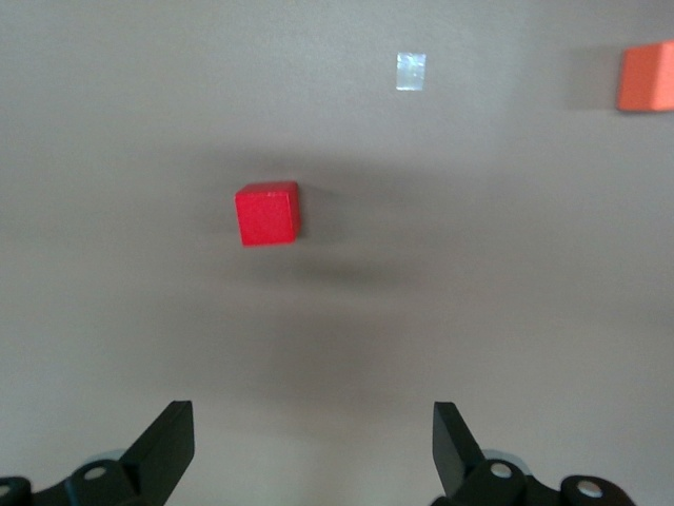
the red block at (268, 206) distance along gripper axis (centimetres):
20.5
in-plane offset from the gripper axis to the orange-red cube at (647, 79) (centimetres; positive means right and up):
(25.8, 19.1)
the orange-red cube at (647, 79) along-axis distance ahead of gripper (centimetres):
18.1
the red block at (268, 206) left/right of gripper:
left
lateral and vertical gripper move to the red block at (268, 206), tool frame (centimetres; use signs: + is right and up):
(-5.4, 9.0)
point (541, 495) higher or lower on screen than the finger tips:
lower
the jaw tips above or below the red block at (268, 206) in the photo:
below
